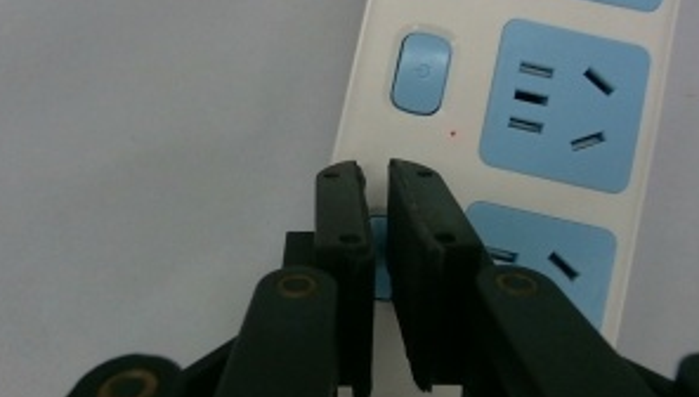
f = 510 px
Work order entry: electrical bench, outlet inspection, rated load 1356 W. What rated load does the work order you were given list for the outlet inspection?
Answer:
The work order lists a rated load of 1356 W.
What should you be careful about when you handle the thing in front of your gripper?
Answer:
Hold the power strip by its outer casing and keep your metal parts out of the socket slots.
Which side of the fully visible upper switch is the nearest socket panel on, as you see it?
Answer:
To its right
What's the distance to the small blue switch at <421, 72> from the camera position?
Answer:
4.5 in.
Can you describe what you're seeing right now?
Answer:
I see my black gripper fingers over a white power strip with blue socket panels and blue switches, on a plain grey surface.
